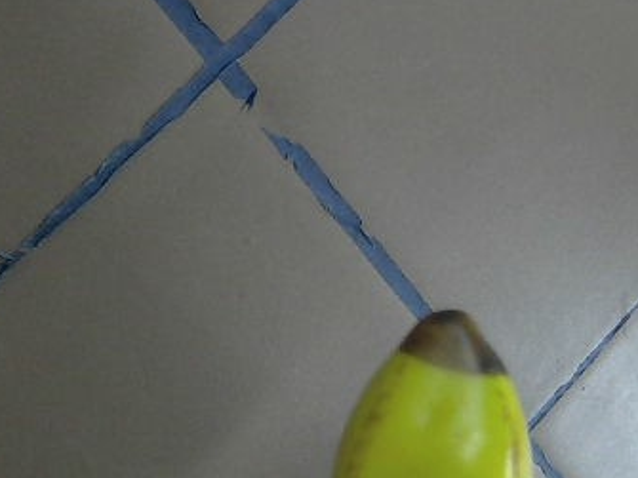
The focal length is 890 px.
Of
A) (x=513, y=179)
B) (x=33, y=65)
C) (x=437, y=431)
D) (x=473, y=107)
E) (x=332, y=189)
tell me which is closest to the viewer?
(x=437, y=431)

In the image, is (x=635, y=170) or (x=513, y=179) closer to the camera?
(x=513, y=179)

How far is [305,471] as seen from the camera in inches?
19.74

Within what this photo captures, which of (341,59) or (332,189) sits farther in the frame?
(332,189)

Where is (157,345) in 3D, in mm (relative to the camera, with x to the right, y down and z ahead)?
(-72, 47, 395)

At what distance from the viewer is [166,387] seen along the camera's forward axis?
16.13 inches

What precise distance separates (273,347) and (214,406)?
4.0 cm

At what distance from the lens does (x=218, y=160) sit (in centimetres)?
36.5

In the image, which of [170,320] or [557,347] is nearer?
[170,320]

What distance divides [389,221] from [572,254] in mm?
166

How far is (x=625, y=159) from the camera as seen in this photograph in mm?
538

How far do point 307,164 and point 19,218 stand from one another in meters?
0.13

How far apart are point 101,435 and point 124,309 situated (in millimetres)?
65

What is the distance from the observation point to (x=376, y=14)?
376 mm

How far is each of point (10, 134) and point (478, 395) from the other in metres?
0.21

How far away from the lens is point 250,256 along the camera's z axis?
0.40 m

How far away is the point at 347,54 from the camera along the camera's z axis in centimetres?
37.8

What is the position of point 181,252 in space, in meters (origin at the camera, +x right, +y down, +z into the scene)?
(-0.058, 0.006, 0.377)

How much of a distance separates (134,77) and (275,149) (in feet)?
0.25

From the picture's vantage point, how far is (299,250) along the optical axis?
417 mm

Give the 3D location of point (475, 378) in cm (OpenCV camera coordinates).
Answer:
(2.9, 2.6, 16.9)

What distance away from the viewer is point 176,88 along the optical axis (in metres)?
0.34

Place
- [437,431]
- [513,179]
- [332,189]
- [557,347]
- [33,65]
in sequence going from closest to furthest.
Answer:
[437,431] → [33,65] → [332,189] → [513,179] → [557,347]
